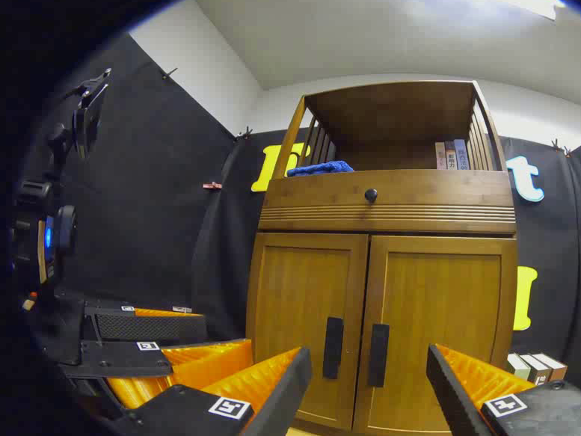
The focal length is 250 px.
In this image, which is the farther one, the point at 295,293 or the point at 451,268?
the point at 295,293

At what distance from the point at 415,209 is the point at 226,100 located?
2.034m

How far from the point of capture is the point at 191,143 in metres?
1.064

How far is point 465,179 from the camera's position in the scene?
37.6 centimetres

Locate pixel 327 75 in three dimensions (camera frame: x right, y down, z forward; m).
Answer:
(0.233, -1.650, 2.039)

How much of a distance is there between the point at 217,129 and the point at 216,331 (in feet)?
3.793

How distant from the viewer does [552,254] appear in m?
0.558

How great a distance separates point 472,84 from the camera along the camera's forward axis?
0.485 m

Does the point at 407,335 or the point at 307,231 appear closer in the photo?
the point at 407,335

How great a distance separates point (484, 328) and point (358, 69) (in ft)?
8.222

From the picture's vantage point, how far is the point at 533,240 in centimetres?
63.4

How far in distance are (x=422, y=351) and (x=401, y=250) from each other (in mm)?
217

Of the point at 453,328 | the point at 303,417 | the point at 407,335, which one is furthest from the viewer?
the point at 303,417

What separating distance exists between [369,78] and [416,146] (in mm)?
1536

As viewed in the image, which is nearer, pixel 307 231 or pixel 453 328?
pixel 453 328

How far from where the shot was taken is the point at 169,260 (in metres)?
0.944

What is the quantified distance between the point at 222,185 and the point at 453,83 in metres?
1.154

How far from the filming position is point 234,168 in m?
1.287

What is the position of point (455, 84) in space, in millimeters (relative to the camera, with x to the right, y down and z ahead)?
(460, -513, 520)

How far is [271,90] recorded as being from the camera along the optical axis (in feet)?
7.534

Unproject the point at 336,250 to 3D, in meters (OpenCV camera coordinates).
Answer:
(0.090, 0.072, 0.461)

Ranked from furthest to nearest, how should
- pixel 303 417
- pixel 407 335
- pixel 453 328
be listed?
pixel 303 417 → pixel 407 335 → pixel 453 328

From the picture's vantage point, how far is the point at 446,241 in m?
0.355
